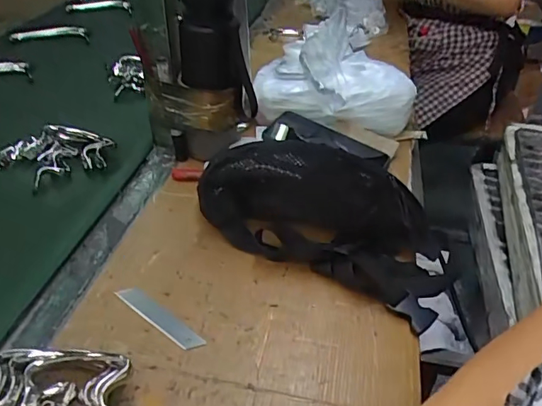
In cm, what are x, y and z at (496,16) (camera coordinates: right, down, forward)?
(50.3, -41.8, 110.7)

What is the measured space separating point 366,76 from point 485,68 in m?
0.542

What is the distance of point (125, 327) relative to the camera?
1.469ft

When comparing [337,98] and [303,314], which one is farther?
[337,98]

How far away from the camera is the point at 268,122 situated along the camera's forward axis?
0.741 meters

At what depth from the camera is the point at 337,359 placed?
0.428 meters

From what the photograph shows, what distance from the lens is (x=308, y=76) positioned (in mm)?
719

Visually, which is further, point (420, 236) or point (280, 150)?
point (280, 150)

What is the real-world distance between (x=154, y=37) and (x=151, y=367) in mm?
393

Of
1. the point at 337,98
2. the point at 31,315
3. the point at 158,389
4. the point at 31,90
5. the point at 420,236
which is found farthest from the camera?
the point at 31,90

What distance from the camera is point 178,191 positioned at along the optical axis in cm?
62.3

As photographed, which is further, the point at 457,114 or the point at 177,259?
the point at 457,114

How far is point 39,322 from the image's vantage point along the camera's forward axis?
1.472 ft

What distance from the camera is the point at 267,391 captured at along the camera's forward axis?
401 mm

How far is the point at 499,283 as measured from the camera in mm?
758

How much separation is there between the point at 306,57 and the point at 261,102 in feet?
0.313

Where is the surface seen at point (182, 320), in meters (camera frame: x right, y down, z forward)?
(-0.082, 0.108, 0.456)

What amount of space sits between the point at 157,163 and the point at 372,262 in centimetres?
32.4

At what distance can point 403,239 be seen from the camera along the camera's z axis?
1.696 ft

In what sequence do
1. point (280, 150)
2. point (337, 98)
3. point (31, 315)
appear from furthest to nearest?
point (337, 98), point (280, 150), point (31, 315)

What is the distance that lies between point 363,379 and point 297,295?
0.107 meters

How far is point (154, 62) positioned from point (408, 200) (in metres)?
0.349

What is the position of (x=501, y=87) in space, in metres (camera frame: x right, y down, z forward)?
(0.523, -0.262, 1.127)
